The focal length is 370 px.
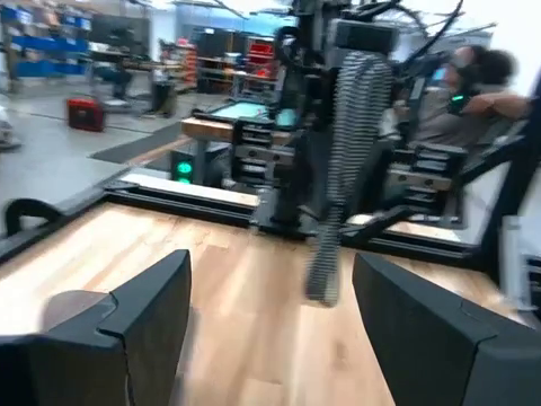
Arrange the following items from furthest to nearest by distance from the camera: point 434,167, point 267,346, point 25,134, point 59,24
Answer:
1. point 59,24
2. point 25,134
3. point 267,346
4. point 434,167

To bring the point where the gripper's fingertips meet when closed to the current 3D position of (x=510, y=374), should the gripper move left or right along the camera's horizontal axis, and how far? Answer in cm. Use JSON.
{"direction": "right", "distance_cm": 3.1}

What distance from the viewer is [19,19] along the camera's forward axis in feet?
15.606

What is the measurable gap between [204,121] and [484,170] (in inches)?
53.19

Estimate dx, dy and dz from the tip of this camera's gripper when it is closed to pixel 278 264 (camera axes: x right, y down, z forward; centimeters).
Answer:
(0.9, 8.0, 48.4)

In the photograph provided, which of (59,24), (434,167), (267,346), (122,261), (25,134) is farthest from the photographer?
(59,24)

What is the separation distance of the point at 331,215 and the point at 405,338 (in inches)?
7.33

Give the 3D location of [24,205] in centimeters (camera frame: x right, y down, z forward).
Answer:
(-40.3, 0.5, 57.0)

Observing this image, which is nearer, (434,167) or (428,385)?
(428,385)

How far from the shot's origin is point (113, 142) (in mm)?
4139

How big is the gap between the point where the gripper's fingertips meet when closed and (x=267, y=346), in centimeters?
34.0

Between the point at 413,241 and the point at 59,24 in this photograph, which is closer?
the point at 413,241

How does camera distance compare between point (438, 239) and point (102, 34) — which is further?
point (102, 34)

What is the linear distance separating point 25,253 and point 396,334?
58.1 centimetres

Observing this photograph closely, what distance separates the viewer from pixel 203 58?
5201 millimetres

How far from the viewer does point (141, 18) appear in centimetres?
505.7

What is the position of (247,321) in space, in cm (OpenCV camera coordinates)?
(-2.9, 14.8, 45.2)

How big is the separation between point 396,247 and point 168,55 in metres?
5.325

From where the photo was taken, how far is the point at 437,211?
0.283m

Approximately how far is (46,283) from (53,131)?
14.997 feet

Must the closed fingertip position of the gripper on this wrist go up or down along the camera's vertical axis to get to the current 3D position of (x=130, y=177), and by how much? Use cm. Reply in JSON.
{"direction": "up", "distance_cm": 7.9}

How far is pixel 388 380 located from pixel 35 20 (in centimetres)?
627.4

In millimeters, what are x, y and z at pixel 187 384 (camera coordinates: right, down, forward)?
(-82, 179, 353)

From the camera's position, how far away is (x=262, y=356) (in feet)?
1.316

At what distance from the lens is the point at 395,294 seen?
84mm

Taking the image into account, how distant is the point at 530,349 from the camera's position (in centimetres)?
5.9

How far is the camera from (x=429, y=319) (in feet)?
0.235
